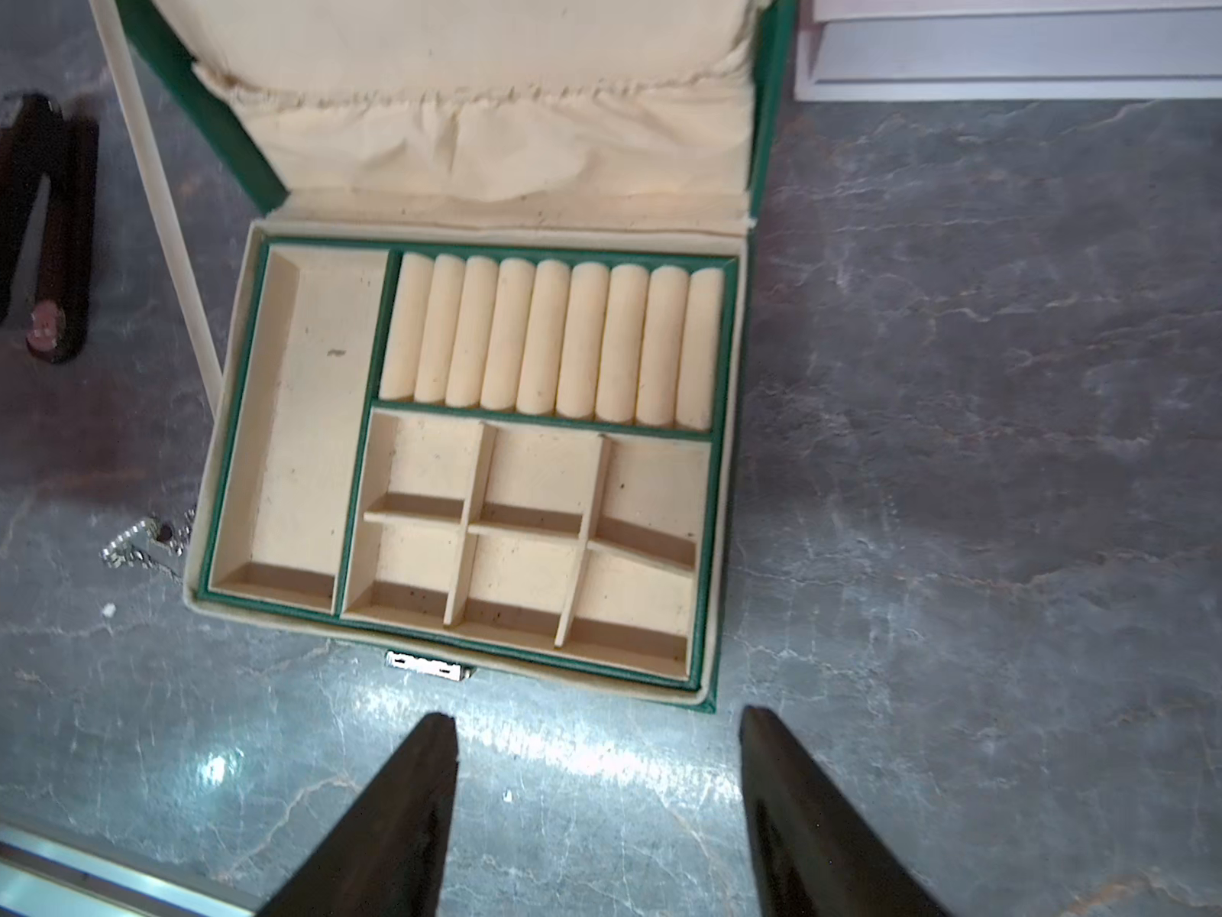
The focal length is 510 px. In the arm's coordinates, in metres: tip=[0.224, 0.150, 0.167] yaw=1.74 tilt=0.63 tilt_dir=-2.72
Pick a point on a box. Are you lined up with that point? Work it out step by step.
Box: pixel (434, 517)
Going straight down, the gripper lands at: (644, 626)
Error right in the image ≈ -0.088 m
Error up in the image ≈ 0.040 m
Image right, in the arm's axes = (cos(yaw), sin(yaw)) = (cos(1.74), sin(1.74)) = (-0.168, 0.986)
Image up, in the arm's axes = (-sin(yaw), cos(yaw)) = (-0.986, -0.168)
Move = error right · image right + error up · image up = -0.088 · (-0.168, 0.986) + 0.040 · (-0.986, -0.168) = (-0.025, -0.093) m
Goal = tip + move = (0.224, 0.150) + (-0.025, -0.093) = (0.199, 0.057) m
Distance to move = √((-0.025)² + (-0.093)²) = 0.096 m
Lined up (within 0.02 m)? 0.096 ≥ 0.02, so no
